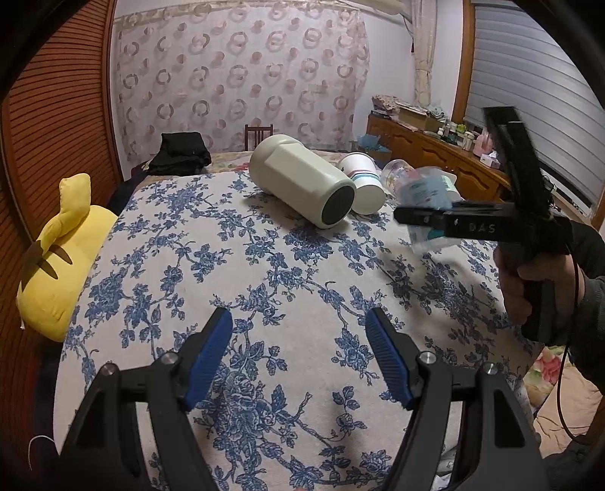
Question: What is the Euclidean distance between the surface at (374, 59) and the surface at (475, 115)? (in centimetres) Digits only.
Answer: 107.9

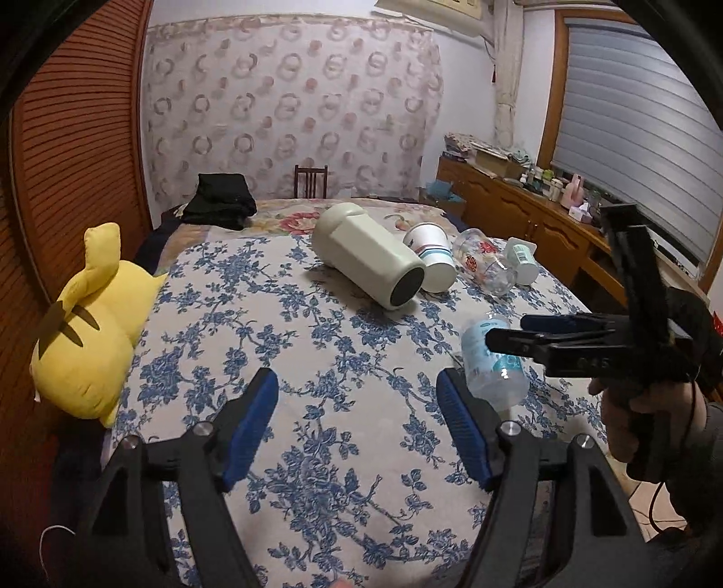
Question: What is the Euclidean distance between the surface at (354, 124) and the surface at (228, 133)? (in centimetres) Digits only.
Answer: 94.6

